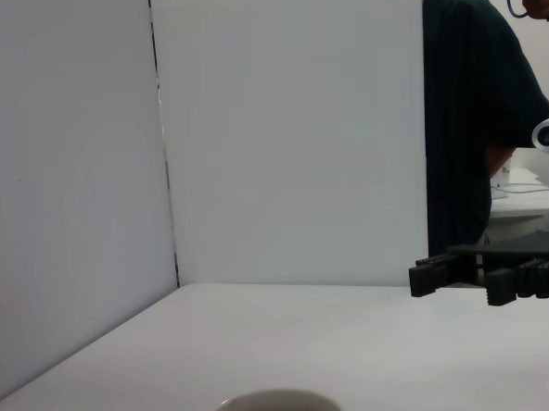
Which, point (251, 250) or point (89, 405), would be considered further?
point (251, 250)

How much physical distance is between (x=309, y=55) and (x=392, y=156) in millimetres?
189

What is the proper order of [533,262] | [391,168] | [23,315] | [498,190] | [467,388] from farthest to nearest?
[498,190] → [391,168] → [23,315] → [467,388] → [533,262]

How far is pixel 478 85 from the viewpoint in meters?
1.183

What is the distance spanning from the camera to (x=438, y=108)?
1.200m

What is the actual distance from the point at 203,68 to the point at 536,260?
61.7cm

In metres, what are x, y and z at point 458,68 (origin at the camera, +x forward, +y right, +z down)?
(1.181, 0.380, -0.285)

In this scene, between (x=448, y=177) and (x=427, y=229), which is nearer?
(x=427, y=229)

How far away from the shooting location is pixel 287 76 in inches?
32.60

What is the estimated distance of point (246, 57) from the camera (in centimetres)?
84.2

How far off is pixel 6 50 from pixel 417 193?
54.4cm

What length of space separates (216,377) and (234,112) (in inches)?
17.00

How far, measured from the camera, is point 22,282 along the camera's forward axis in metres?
0.594

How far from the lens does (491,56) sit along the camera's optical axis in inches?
45.86

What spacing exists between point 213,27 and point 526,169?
1.383m

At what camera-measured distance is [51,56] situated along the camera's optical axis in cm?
65.2

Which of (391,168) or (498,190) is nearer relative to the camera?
(391,168)

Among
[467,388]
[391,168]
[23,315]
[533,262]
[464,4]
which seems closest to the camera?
[533,262]

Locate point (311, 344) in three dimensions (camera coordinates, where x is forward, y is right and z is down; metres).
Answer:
(0.631, 0.041, 0.157)

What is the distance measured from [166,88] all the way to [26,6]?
0.955ft

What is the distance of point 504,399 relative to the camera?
18.93 inches

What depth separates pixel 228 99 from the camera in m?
0.861

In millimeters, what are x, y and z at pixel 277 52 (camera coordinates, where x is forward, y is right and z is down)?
(827, 5, -223)
